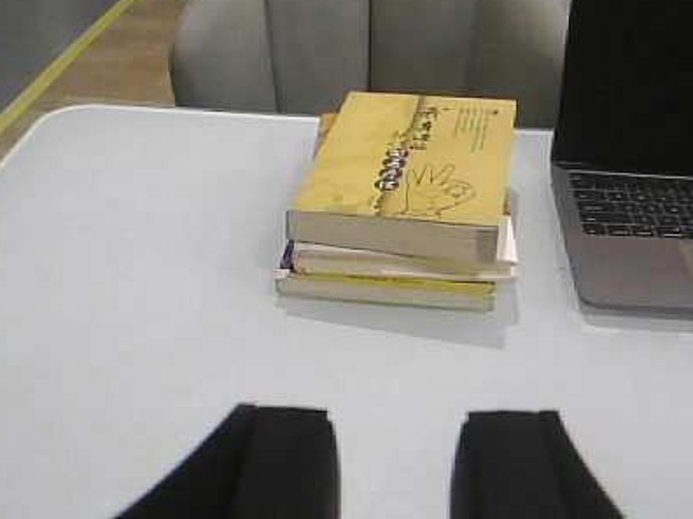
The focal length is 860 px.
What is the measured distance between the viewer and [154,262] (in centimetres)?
63.3

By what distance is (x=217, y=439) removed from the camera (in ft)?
0.343

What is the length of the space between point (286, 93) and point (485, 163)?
0.508m

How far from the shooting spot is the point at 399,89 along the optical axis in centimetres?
111.4

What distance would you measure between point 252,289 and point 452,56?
1.876 feet

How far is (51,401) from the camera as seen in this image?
1.688 feet

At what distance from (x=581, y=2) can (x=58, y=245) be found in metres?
0.453

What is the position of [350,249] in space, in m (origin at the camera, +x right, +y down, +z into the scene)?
(0.003, -0.007, 0.586)

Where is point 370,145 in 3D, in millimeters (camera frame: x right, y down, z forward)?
(18, -87, 656)

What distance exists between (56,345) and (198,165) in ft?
0.821

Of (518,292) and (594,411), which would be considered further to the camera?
(518,292)

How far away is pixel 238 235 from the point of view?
666 millimetres

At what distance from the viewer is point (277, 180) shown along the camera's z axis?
2.425 feet

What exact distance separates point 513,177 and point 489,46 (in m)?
0.340

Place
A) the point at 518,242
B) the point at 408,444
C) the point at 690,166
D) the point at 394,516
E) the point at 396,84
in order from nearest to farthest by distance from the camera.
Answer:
the point at 394,516 < the point at 408,444 < the point at 518,242 < the point at 690,166 < the point at 396,84

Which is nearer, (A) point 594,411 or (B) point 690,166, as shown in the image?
(A) point 594,411

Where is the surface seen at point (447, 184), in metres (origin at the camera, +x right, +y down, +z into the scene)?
(0.071, -0.053, 0.603)

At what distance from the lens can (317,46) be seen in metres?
1.076

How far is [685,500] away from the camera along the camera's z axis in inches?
17.85

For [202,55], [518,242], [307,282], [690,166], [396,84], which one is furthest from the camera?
[396,84]

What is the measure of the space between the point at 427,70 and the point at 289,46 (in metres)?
0.176

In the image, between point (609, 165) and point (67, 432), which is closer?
point (67, 432)

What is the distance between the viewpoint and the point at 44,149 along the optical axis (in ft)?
2.533
